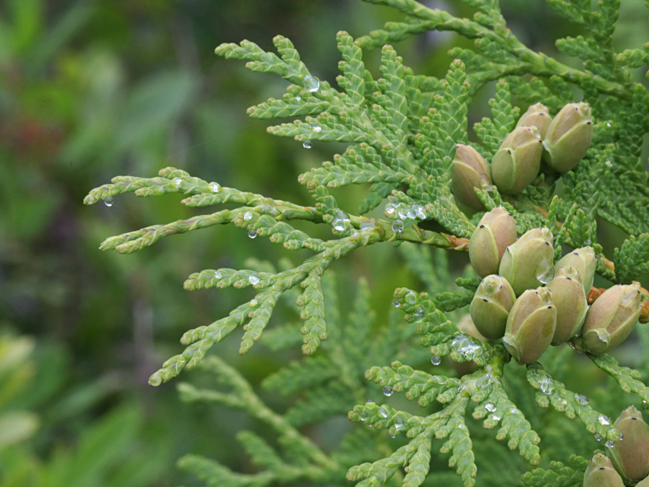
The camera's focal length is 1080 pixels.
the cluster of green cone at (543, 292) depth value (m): 0.129
